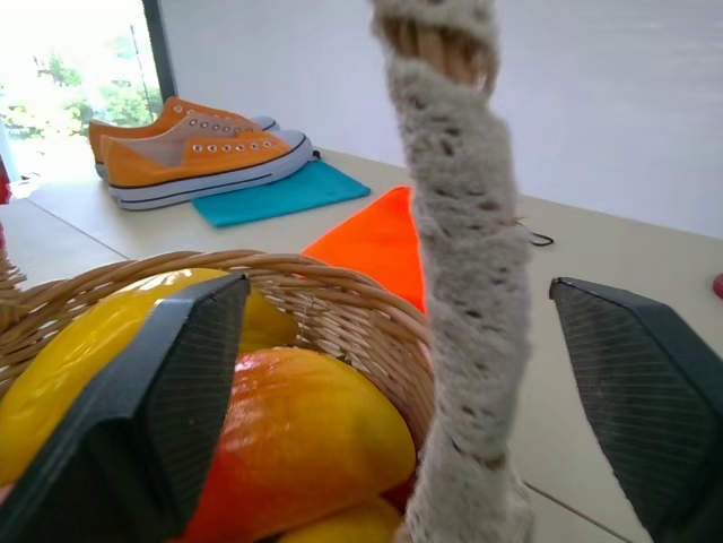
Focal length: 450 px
The depth of the point at (115, 318) is 17.9 cm.
From the lens, the point at (592, 397) is about 8.5 cm away.
The range from the camera to the point at (477, 65) is 7.7 cm.
A string stretched from the point at (88, 240) to the point at (353, 287) would measure 42.3 cm.
From the lens, the point at (115, 191) is about 57.1 cm away.
The range from the camera to the point at (88, 240) is 50.8 cm.
Weighing the point at (353, 287) against the point at (180, 458) for camera distance, the nearer is the point at (180, 458).
